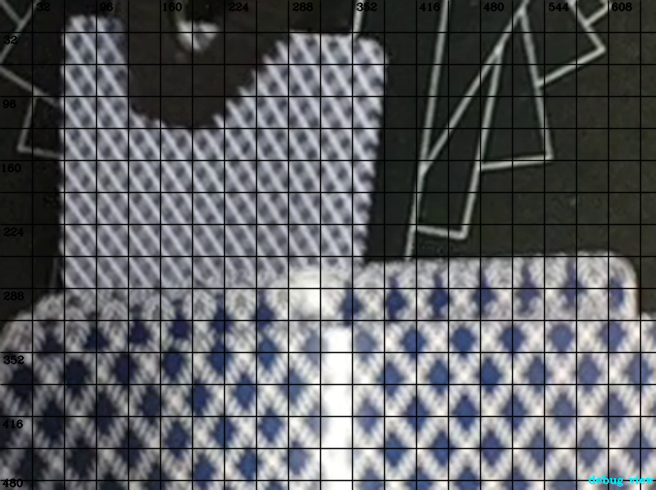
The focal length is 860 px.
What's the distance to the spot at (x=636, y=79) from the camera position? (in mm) It's roughly 184 millimeters from the lens.
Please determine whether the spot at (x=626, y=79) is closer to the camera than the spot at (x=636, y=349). No
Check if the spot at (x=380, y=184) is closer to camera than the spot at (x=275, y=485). No
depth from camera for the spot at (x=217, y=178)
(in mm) It's 166 millimeters away.
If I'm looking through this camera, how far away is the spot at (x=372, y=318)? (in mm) Approximately 63 millimeters.
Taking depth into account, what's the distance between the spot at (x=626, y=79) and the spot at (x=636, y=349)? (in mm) Best guess: 136 millimeters.
